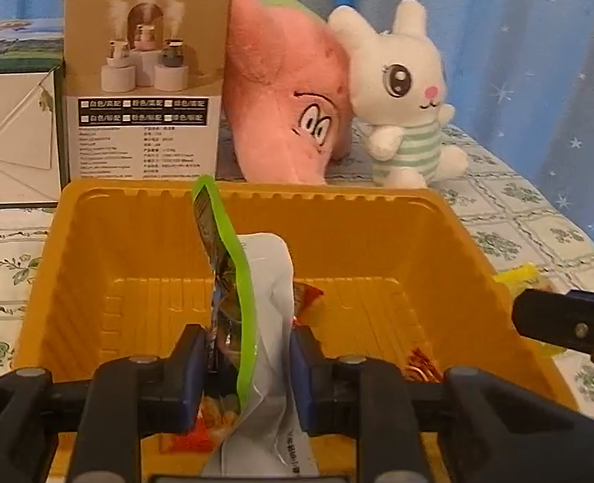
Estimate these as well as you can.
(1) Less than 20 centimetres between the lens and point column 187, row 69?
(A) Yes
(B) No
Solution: B
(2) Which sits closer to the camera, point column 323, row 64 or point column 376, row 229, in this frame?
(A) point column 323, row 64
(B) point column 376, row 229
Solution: B
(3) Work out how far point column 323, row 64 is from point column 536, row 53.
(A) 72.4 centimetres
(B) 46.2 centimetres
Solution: B
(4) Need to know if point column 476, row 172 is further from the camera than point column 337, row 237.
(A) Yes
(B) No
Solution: A
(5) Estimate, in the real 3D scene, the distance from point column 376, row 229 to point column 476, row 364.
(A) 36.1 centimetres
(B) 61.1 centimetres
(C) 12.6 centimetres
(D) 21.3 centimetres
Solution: C
